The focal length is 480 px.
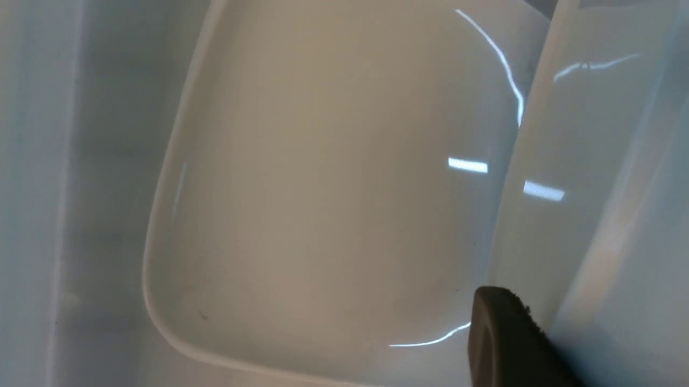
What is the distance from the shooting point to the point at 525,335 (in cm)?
9.2

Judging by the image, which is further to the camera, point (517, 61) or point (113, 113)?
point (517, 61)

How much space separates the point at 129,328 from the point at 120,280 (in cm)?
2.3

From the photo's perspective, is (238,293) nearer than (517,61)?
Yes

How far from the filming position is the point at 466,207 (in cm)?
28.8

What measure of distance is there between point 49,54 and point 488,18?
0.226 m

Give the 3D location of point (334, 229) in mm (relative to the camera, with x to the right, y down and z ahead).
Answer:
(-6, 16, 248)

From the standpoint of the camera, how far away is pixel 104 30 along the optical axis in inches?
8.77

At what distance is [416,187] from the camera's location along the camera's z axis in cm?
27.2

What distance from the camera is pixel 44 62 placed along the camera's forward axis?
208 millimetres

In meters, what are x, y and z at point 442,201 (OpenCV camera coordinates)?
(0.055, 0.001, 0.280)

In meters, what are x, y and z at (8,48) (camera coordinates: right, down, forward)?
(-0.137, -0.061, 0.197)

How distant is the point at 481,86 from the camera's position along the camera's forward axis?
28.7 centimetres

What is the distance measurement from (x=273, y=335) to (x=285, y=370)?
18 mm

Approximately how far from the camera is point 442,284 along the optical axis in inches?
11.08

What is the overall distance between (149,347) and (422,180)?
0.164 meters

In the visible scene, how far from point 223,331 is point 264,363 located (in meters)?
0.026

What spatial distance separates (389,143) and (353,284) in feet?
0.255

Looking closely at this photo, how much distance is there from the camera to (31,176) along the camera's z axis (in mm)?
207

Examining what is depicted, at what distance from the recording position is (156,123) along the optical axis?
23.3 centimetres

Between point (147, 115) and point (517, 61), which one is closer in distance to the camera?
point (147, 115)
